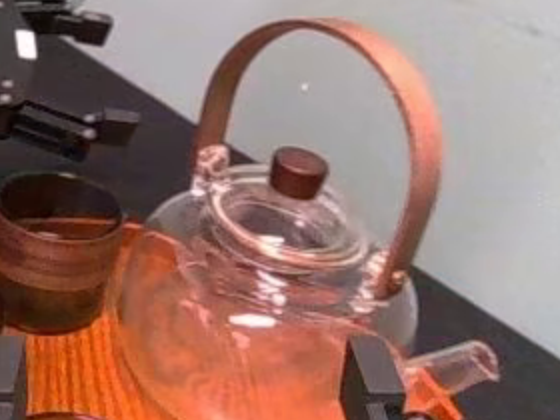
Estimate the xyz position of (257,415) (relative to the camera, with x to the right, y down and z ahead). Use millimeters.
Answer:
(-12, 90, 362)

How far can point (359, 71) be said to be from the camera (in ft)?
1.992

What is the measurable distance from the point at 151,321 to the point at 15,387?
0.213m

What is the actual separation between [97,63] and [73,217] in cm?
42.5

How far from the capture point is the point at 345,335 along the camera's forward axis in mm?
356

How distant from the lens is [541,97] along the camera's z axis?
519 mm

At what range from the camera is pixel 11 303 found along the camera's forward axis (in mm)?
398

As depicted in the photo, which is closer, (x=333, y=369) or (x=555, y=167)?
(x=333, y=369)

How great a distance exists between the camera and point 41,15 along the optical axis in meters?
0.423

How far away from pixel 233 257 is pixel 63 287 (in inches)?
3.62

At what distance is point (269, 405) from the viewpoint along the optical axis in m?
0.360

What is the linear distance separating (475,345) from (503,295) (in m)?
0.226

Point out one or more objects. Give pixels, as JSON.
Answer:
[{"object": "glass", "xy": [51, 247]}]

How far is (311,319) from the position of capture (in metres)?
0.354

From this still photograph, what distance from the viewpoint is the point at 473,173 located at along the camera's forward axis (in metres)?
0.562

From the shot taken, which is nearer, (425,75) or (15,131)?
(15,131)

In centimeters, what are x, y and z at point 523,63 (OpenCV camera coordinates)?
(15.3, -9.5, 52.2)

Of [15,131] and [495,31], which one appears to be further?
[495,31]
